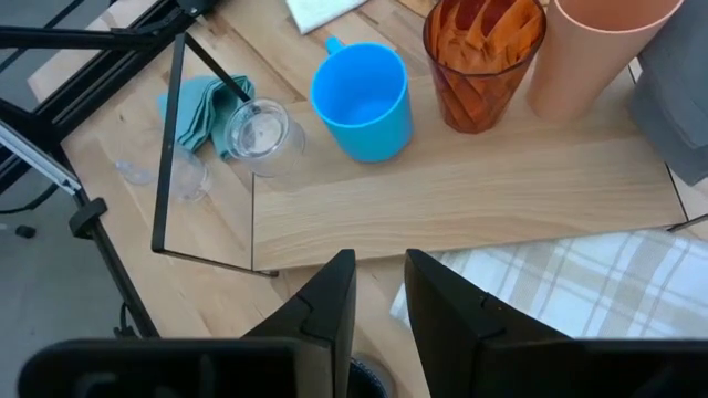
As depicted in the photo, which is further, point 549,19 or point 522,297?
point 522,297

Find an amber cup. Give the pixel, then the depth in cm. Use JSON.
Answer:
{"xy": [481, 61], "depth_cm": 34.9}

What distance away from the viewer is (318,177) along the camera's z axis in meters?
0.40

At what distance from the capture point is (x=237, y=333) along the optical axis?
16.35 inches

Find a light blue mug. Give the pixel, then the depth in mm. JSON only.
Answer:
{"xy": [360, 100], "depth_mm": 386}

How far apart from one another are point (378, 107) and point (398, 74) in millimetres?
74

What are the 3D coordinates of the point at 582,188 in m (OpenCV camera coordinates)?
(0.213, -0.012, 0.331)

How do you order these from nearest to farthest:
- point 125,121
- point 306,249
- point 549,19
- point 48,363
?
point 48,363, point 549,19, point 306,249, point 125,121

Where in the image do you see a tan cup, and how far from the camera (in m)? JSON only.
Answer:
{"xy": [592, 55], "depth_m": 0.256}

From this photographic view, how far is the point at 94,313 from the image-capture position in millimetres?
1469

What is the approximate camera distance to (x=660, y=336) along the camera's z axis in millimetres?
302

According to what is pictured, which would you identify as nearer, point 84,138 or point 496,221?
point 496,221

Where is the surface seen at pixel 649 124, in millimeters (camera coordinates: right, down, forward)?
(259, -67, 310)

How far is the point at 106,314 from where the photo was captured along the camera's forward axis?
145.2 cm

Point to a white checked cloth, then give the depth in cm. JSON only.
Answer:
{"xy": [575, 299], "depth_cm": 32.3}

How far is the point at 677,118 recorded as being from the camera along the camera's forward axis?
248 millimetres

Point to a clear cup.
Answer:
(263, 135)

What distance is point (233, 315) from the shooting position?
1.385ft

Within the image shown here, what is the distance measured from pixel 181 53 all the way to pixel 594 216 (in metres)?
0.40

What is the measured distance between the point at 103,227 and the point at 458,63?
0.52 meters

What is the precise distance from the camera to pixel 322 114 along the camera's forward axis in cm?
31.1

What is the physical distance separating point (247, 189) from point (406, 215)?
220 mm
